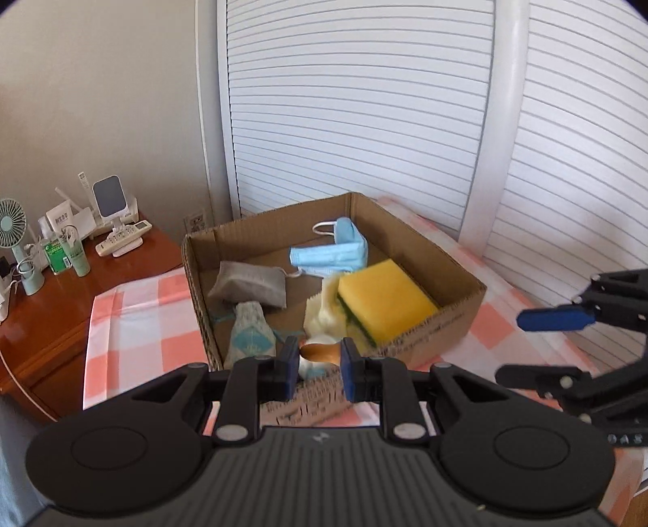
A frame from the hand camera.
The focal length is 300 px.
* **est. distance the patterned cloth bag at x=251, y=337 to the yellow sponge at x=385, y=300:** 13.2 cm.
* **the grey pouch at x=251, y=284 z-depth:** 31.2 cm.
* **the yellow sponge at x=385, y=300 camera distance:** 29.1 cm.
* **farthest of the blue face mask at x=332, y=251 and the patterned cloth bag at x=251, y=337:** The blue face mask.
* **camera depth of the cardboard box at x=458, y=320:** 26.0 cm.
